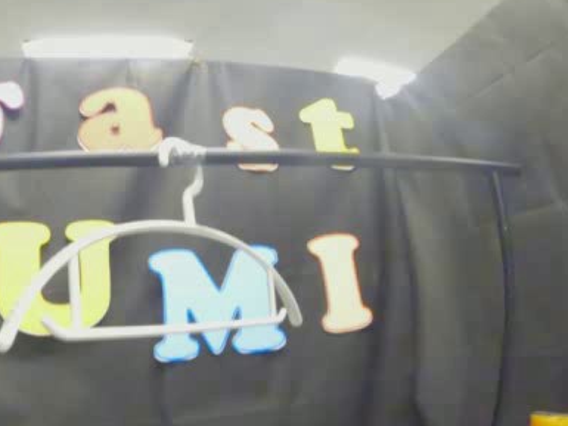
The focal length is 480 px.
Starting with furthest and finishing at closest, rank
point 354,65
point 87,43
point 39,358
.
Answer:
point 354,65
point 87,43
point 39,358

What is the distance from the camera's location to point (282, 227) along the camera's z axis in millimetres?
1239

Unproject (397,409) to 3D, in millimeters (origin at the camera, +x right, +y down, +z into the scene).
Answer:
(357, 533, 1139)

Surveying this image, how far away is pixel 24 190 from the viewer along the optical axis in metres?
1.01

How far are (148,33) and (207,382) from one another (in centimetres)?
266.6

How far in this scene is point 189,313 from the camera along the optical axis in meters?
1.06

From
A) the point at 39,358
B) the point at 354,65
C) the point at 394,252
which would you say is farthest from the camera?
the point at 354,65

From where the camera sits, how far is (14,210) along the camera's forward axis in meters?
0.98

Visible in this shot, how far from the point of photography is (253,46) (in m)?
3.12

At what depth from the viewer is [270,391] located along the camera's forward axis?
41.16 inches

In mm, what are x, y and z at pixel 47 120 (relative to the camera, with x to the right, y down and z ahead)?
(-621, -303, 1154)

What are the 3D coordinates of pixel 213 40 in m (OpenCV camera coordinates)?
(-0.365, -1.309, 3.035)

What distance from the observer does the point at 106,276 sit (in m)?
1.00

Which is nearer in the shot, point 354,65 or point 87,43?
point 87,43

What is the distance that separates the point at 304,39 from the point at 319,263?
2346 millimetres

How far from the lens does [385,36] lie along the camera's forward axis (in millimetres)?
3067

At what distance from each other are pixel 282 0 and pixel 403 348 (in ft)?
7.88

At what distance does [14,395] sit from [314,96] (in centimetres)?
129.7

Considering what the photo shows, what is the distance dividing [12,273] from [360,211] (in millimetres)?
943

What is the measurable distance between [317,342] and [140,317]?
44.3 cm

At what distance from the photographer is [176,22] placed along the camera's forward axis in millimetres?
2831

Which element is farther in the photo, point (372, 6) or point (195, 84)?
point (372, 6)

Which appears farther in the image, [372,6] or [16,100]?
[372,6]
